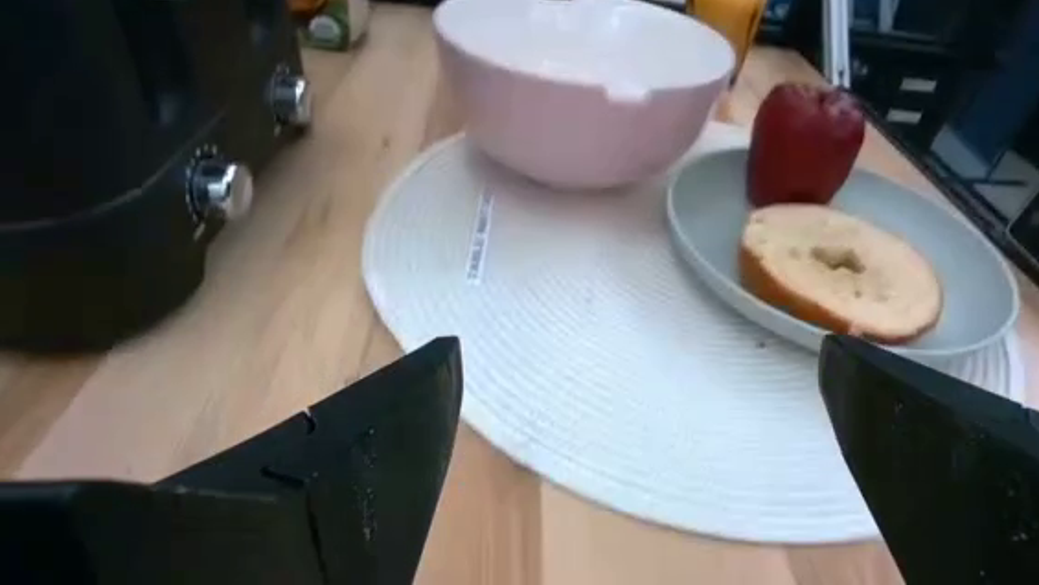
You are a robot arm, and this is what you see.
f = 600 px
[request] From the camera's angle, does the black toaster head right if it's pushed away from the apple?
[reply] no
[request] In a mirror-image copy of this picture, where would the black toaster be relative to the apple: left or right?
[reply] right
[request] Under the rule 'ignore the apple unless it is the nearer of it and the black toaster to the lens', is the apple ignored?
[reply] yes
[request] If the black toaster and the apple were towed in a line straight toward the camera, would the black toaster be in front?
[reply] yes
